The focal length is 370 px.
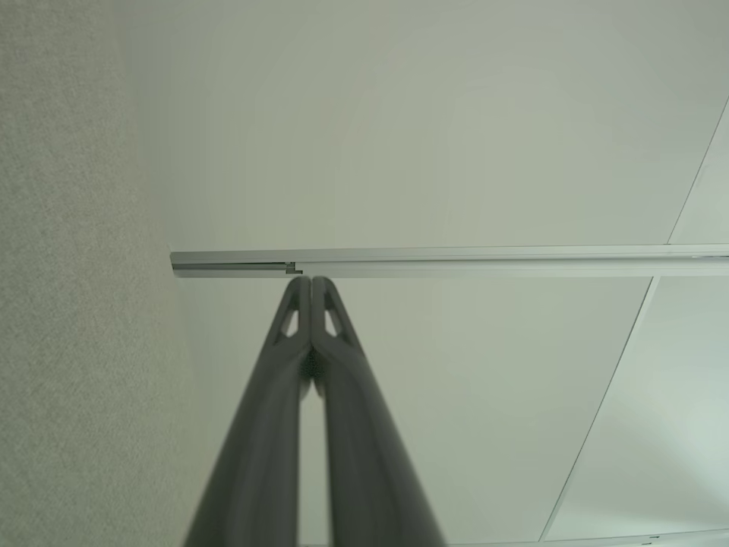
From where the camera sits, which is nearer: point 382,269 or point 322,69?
point 322,69

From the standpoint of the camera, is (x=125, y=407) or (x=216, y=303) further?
(x=216, y=303)

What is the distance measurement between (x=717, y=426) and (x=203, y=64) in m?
1.40

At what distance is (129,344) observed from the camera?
0.29 metres

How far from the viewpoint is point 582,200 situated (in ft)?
2.43

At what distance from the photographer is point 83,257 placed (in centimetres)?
22.8

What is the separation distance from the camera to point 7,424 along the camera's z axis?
0.16 metres

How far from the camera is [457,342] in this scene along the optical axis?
85.7 centimetres

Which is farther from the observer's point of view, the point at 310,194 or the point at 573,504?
the point at 573,504

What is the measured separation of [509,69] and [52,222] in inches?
26.25

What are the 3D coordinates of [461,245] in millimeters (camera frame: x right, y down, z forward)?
(188, -57, 761)

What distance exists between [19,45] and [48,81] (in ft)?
0.08

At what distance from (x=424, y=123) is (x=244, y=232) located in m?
0.38

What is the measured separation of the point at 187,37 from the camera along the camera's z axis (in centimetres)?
53.1

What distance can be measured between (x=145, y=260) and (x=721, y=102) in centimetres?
90.4

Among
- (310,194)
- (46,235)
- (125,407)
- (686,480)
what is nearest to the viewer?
(46,235)

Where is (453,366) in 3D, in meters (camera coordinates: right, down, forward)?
(0.200, 0.211, 0.886)

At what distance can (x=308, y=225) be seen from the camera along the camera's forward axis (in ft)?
2.29

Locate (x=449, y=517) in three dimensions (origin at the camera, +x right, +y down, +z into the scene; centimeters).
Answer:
(24.1, 70.2, 111.6)

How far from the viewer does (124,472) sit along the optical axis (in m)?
0.27

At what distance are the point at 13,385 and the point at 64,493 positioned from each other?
8.4 centimetres

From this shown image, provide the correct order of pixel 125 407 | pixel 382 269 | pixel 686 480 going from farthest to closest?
pixel 686 480, pixel 382 269, pixel 125 407

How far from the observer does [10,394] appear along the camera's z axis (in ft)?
0.55
